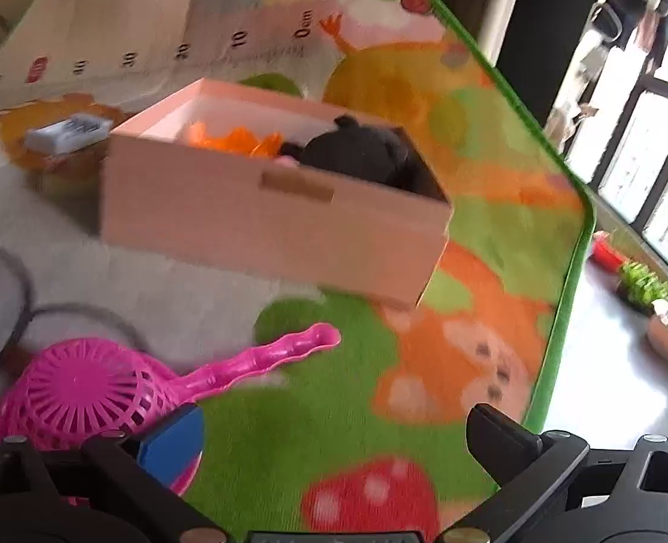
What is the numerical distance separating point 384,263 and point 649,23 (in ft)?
7.637

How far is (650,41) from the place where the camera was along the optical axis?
1598mm

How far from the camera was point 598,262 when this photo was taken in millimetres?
2164

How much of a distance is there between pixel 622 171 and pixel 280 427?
10.851 feet

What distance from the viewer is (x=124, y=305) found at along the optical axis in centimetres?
20.3

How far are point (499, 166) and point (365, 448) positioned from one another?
389 mm

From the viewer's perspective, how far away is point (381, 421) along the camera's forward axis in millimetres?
188

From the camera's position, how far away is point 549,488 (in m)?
0.065

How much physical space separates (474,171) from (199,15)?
1.585 feet

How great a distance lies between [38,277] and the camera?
199 mm

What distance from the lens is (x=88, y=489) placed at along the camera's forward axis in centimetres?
7.4

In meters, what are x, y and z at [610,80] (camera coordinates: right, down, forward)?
(2.154, -1.546, 2.782)

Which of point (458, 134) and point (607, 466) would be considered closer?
point (607, 466)

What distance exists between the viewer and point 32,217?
24.0cm

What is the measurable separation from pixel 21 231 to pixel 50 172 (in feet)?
0.184

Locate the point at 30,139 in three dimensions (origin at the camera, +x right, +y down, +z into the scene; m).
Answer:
(-0.263, -0.120, 0.311)

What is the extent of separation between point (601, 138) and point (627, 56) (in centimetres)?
71.6

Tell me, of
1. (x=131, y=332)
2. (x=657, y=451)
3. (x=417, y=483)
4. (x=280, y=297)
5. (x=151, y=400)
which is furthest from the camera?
(x=280, y=297)

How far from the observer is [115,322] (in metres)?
0.192

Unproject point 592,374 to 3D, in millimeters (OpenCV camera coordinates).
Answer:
(862, 331, 1278)

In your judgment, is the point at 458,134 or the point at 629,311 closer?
the point at 458,134

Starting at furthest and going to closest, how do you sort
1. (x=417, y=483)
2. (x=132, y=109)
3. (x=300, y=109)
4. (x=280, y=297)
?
(x=132, y=109) > (x=300, y=109) > (x=280, y=297) > (x=417, y=483)

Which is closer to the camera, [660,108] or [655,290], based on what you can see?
[655,290]
